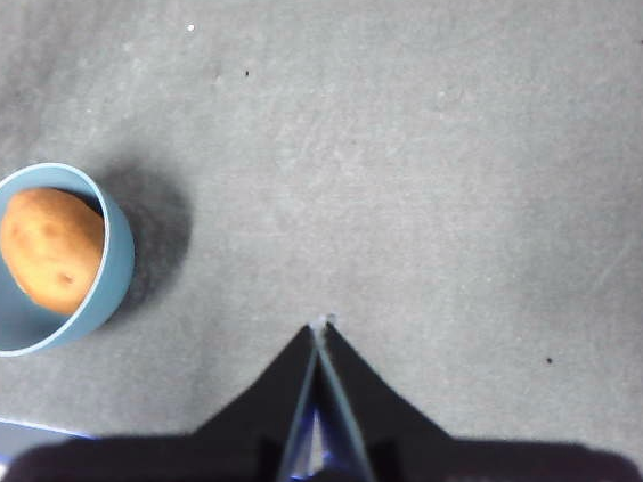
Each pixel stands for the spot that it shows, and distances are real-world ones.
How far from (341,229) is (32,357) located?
0.772 ft

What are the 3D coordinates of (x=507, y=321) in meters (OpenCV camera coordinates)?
(0.099, 0.043, 0.275)

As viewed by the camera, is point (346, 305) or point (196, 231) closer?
point (346, 305)

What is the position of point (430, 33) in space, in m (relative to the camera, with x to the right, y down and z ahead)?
(0.070, -0.134, 0.332)

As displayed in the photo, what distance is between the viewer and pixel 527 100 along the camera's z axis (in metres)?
0.302

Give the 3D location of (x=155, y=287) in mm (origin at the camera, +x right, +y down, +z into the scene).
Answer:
(-111, 31, 345)

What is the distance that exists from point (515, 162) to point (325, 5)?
0.577 feet

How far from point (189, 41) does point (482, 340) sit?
0.300 m

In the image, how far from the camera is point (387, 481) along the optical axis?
0.064 m

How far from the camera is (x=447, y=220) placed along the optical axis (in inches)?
11.75

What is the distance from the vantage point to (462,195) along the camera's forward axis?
300 mm

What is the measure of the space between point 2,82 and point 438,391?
433 millimetres

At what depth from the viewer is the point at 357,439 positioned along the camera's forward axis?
80 millimetres

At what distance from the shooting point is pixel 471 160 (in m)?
0.303

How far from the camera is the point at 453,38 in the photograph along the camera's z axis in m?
0.326

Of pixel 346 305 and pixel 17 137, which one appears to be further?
pixel 17 137

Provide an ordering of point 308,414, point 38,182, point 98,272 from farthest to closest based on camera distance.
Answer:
1. point 38,182
2. point 98,272
3. point 308,414

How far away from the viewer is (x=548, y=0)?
31.4 centimetres

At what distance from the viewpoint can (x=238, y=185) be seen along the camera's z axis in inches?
13.64

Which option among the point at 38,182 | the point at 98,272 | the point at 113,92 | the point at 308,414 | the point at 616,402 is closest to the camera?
the point at 308,414

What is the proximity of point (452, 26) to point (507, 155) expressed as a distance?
9.6 cm

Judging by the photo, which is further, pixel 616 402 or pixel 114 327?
pixel 114 327

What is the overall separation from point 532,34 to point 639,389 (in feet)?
0.681
